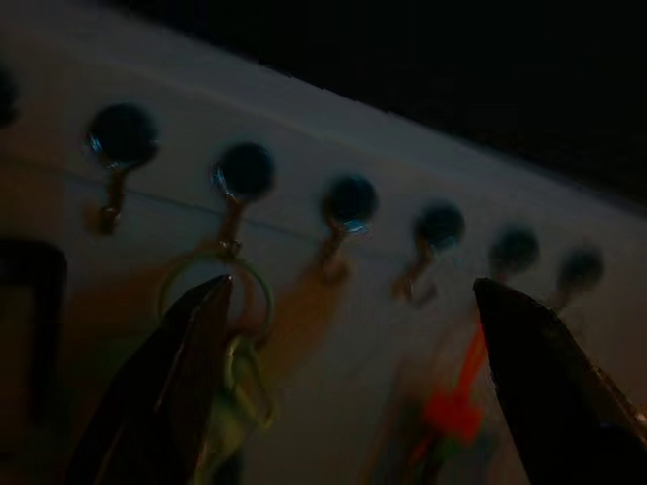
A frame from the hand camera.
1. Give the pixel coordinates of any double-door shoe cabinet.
I'd need a view that shows the double-door shoe cabinet, and this one doesn't.
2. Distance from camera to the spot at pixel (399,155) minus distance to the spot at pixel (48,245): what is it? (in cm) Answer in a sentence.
The difference in camera distance, the spot at pixel (399,155) minus the spot at pixel (48,245), is 2.3 cm.
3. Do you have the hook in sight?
Yes.
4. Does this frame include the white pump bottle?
No.
